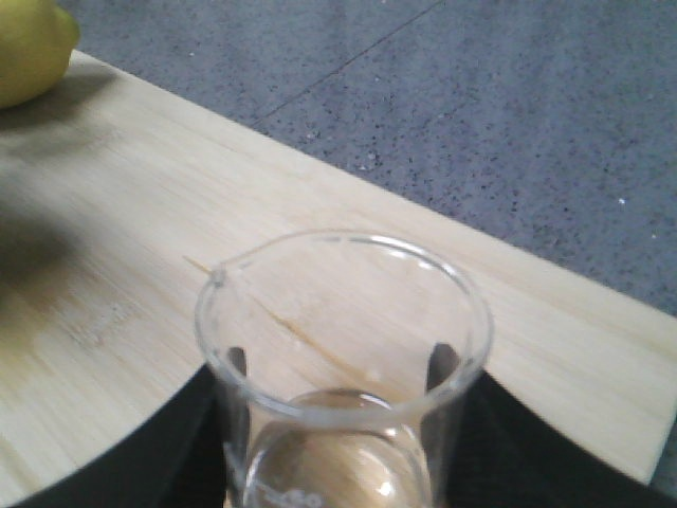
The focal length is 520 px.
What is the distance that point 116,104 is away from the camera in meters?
0.265

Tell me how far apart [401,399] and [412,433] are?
4.8 centimetres

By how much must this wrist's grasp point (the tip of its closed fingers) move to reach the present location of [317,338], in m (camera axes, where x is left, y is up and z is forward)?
(0.008, 0.002, 0.046)

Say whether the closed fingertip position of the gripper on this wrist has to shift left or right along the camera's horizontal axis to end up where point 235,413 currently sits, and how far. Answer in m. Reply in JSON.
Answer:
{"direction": "left", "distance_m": 0.022}

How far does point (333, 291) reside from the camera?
0.171 meters

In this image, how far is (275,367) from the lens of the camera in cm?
15.6

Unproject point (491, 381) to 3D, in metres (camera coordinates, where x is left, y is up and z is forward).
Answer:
(-0.028, -0.026, 0.097)

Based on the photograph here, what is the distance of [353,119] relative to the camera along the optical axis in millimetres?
277

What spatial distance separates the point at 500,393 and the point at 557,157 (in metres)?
0.180

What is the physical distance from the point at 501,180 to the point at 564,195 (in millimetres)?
27

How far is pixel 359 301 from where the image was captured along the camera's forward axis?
168 millimetres

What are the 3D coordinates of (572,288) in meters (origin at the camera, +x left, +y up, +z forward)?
(-0.074, -0.015, 0.166)

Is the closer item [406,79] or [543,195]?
[543,195]

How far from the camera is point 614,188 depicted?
0.225 m

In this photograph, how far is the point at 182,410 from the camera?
0.284 feet

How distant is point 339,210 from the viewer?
0.199 metres

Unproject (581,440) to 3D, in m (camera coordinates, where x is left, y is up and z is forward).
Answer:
(-0.060, -0.050, 0.132)

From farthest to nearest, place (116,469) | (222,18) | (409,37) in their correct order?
(222,18)
(409,37)
(116,469)

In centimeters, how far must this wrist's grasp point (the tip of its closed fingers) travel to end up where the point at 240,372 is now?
2.4

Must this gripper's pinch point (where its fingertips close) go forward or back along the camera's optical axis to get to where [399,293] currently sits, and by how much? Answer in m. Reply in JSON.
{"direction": "forward", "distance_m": 0.050}

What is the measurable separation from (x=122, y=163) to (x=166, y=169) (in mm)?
22

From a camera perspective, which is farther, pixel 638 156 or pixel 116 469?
pixel 638 156

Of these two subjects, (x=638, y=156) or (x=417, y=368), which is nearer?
(x=417, y=368)

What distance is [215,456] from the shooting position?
0.092 m

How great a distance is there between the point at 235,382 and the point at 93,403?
0.236 feet

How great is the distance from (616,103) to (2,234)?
0.291 metres

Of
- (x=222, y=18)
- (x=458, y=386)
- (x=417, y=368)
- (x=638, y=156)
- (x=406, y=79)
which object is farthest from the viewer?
(x=222, y=18)
